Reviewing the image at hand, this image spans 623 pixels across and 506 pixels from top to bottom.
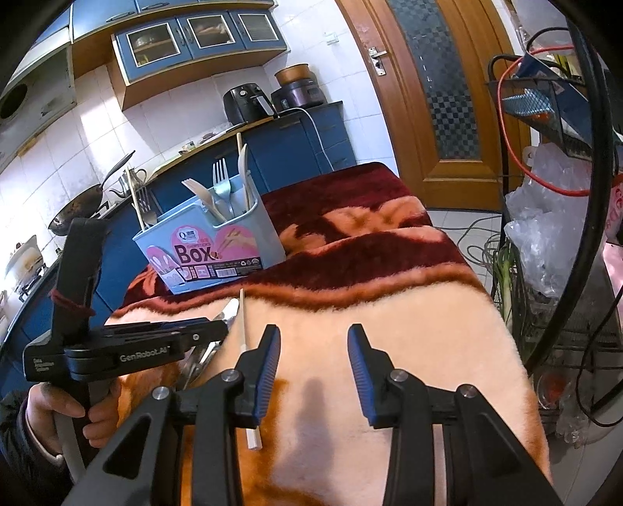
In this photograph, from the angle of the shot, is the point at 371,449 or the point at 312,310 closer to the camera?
the point at 371,449

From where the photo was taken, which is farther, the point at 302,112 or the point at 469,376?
the point at 302,112

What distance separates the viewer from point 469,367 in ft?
0.358

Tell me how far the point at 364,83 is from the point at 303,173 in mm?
714

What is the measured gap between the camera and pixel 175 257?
0.272 metres

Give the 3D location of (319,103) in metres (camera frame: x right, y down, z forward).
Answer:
(0.049, -1.045, 1.231)

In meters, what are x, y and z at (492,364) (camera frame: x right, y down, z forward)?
(0.106, 0.056, 0.103)

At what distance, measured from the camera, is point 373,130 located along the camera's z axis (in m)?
1.290

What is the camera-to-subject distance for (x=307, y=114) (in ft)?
3.530

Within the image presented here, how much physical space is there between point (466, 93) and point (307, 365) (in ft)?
4.512

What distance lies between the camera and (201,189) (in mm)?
270

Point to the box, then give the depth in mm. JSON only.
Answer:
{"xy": [209, 248], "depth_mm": 261}

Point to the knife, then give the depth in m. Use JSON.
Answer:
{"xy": [227, 311], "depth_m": 0.233}

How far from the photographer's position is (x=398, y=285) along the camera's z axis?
18.2 centimetres

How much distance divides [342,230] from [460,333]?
0.199 meters

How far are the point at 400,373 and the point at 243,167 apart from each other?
248mm

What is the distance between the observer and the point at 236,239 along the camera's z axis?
25.5 centimetres

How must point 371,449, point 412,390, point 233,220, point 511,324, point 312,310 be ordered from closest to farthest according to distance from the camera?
point 412,390 → point 371,449 → point 312,310 → point 233,220 → point 511,324

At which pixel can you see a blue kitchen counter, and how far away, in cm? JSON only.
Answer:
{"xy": [295, 143], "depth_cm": 111.3}

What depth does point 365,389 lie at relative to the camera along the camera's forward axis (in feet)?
0.250

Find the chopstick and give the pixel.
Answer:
(244, 350)
